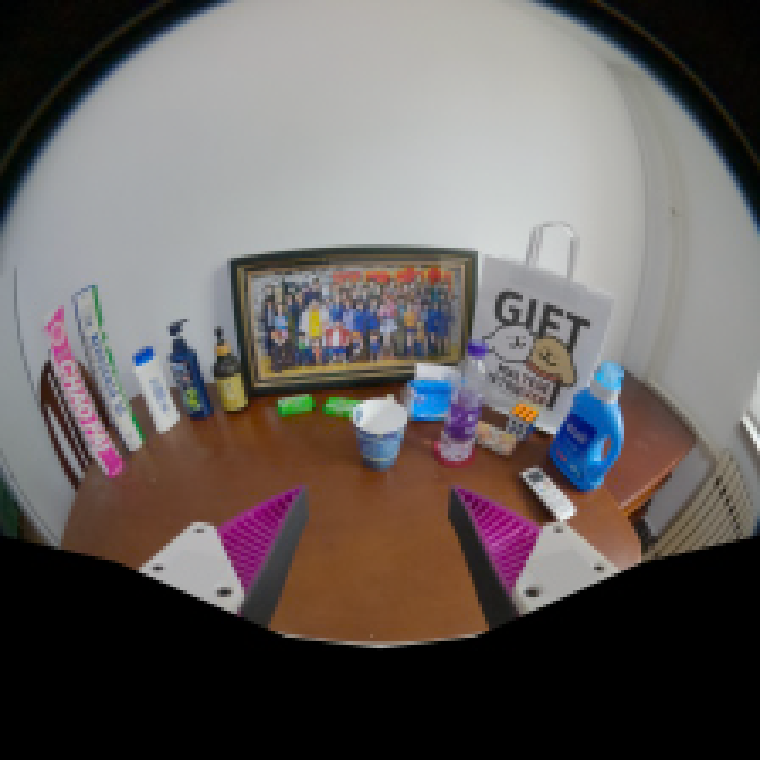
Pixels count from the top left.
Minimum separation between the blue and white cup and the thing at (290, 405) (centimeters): 17
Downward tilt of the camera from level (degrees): 32
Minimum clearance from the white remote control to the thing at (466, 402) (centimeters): 10
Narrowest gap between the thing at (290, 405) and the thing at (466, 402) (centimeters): 29
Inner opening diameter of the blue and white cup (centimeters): 9
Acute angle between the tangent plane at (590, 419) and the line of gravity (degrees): 4
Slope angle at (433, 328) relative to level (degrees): 79
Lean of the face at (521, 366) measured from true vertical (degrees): 2
